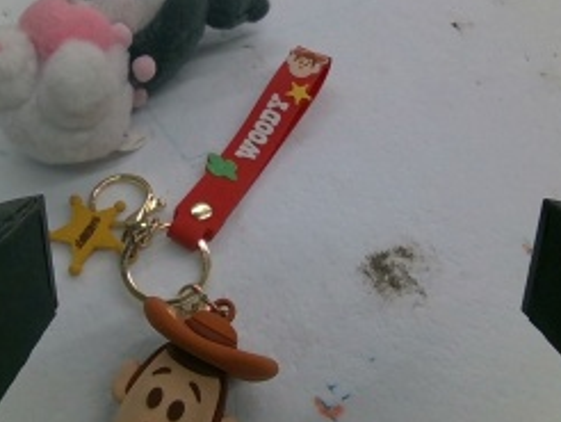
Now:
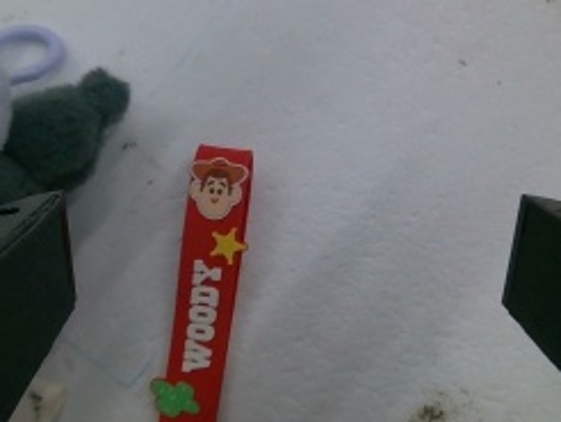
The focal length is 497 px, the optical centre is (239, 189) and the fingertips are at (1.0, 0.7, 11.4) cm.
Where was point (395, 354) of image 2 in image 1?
[387, 209]
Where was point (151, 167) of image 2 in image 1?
[258, 61]
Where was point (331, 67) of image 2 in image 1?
[393, 56]
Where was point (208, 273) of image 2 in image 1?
[279, 103]
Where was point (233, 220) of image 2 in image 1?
[308, 80]
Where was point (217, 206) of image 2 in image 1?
[301, 70]
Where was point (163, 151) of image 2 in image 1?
[268, 56]
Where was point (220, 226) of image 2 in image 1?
[298, 81]
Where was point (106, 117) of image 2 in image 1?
[251, 10]
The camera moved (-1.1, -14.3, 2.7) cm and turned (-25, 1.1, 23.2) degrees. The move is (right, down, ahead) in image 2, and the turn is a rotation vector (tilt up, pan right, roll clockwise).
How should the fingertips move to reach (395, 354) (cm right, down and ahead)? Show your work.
Match in image 1: (387, 209)
Lens distortion: small
With the camera's turn undone = (387, 209) rotated by (25, -1.1, -23.2) degrees = (341, -80)
Shift in y = -80 - 354 = -434 px
Pixels from centre = -80 - 189 = -269 px
Depth = (focal length × move down - pixels from centre × move ahead) / shift = (497 × (-14.3) - (-269) × 2.7) / (-434) = (-7107.1 - (-726.3)) / (-434) = -6380.8 / (-434) = 14.7 cm
Right of the camera = (x - centre x) × depth / focal length = (395 - 239) × 14.7 / 497 = 4.6 cm
Down from the camera = (y - centre y) × depth / focal length = (354 - 189) × 14.7 / 497 = 4.9 cm
From the fingertips = (right, down, depth) - fingertips = (4.6, 4.9, 14.7) - (1.0, 0.7, 11.4) = (3.6, 4.2, 3.3) cm
Between the fingers? no
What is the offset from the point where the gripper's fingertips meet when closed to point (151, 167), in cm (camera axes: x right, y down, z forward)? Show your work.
Match in image 1: (258, 61)
Lens distortion: small
With the camera's turn undone = (258, 61) rotated by (25, -1.1, -23.2) degrees = (136, -207)
Shift in y = -207 - 167 = -374 px
Pixels from centre = -207 - 189 = -396 px
Depth = (focal length × move down - pixels from centre × move ahead) / shift = (497 × (-14.3) - (-396) × 2.7) / (-374) = (-7107.1 - (-1069.2)) / (-374) = -6037.9 / (-374) = 16.1 cm
Right of the camera = (x - centre x) × depth / focal length = (151 - 239) × 16.1 / 497 = -2.9 cm
Down from the camera = (y - centre y) × depth / focal length = (167 - 189) × 16.1 / 497 = -0.7 cm
From the fingertips = (right, down, depth) - fingertips = (-2.9, -0.7, 16.1) - (1.0, 0.7, 11.4) = (-3.9, -1.4, 4.7) cm
Between the fingers? no
